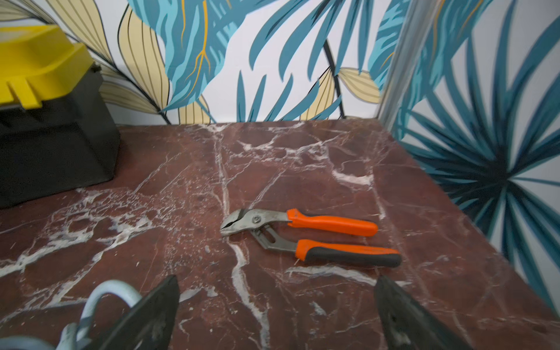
Prompt: how much to nudge the hand left or right for the toolbox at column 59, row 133
A. 10.8 inches left B. 10.8 inches right
Response: A.

Prompt: Determine the axial distance between the fingertips and the toolbox.
A. 6.9 inches B. 4.6 inches
Response: A.

Prompt: wrist view, fingers at the toolbox, up or down?
A. down B. up
Response: B.

